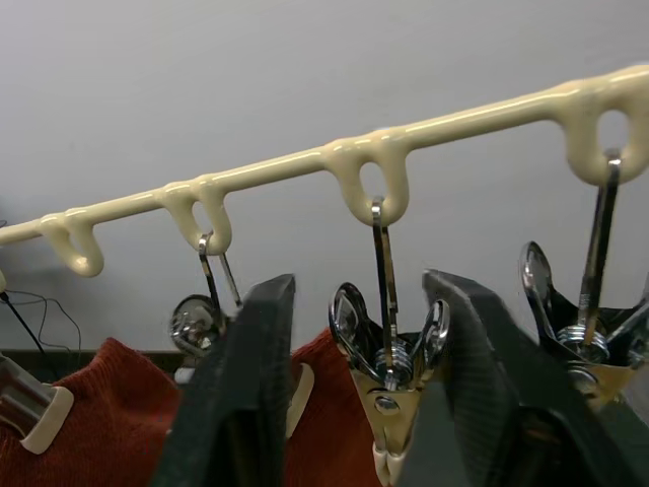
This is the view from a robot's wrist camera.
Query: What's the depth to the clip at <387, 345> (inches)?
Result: It's roughly 3.6 inches from the lens.
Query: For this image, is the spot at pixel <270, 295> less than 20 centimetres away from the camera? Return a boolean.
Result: True
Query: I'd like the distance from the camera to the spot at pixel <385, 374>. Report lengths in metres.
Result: That's 0.094 metres.
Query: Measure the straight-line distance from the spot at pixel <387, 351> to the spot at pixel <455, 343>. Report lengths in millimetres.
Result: 16 millimetres or so.
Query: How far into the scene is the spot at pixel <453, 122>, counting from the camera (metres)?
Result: Around 0.084 metres.
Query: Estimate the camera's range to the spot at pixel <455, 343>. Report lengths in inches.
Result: Roughly 3.3 inches from the viewpoint.
